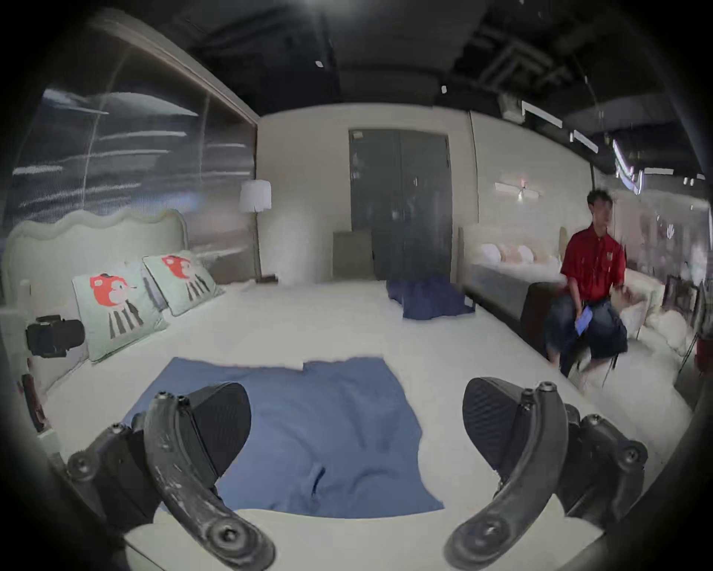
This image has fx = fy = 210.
### Quick sanity check: pixel (x=524, y=369) more than 200 millimeters out from the camera? (Y/N)
Y.

### Quick sanity check: pixel (x=185, y=347) more than 1000 millimeters out from the camera? (Y/N)
N.

### Quick sanity check: pixel (x=270, y=244) more than 6500 millimeters out from the camera? (Y/N)
N.

